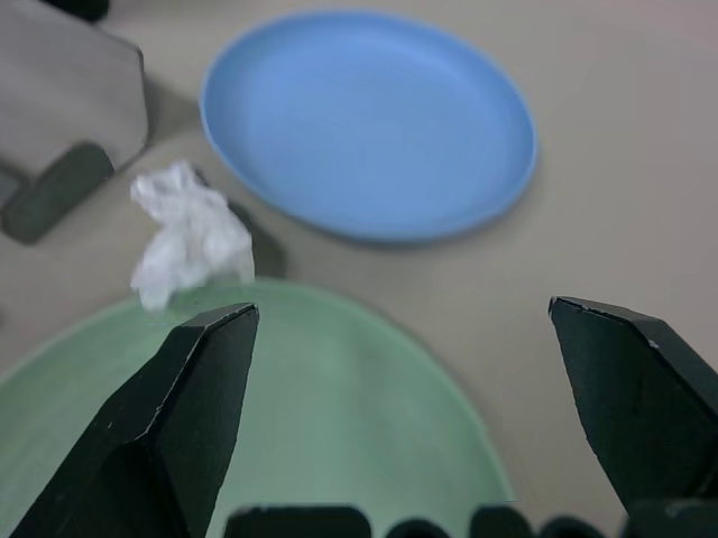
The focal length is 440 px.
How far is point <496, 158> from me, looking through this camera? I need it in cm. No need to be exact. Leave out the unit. 25
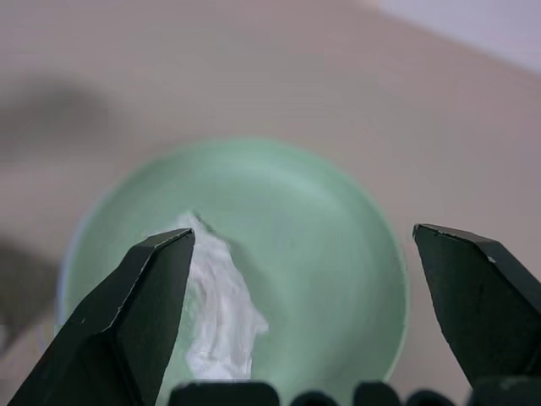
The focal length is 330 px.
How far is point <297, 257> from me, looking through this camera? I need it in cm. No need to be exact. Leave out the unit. 21
